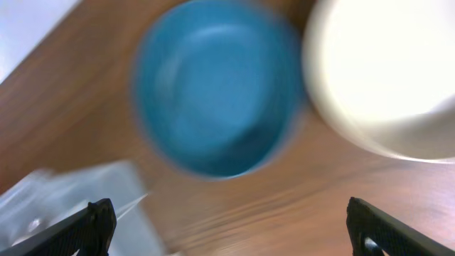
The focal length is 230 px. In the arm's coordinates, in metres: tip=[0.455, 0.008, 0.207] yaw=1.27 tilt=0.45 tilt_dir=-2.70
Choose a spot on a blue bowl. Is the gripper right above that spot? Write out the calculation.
Blue bowl: at (218, 84)
Spot straight below the gripper: (276, 139)
Gap right in the picture ≈ -0.079 m
Gap up in the picture ≈ 0.070 m
Picture right, in the arm's axes = (cos(yaw), sin(yaw)) = (cos(1.27), sin(1.27)) = (0.296, 0.955)
Picture up, in the arm's axes = (-sin(yaw), cos(yaw)) = (-0.955, 0.296)
Move = gap right × picture right + gap up × picture up = -0.079 × (0.296, 0.955) + 0.070 × (-0.955, 0.296) = (-0.090, -0.055) m
Goal = tip + move = (0.455, 0.008) + (-0.090, -0.055) = (0.365, -0.047) m
Length of the move = √((-0.090)² + (-0.055)²) = 0.105 m
Lined up (within 0.02 m)? 0.105 ≥ 0.02, so no
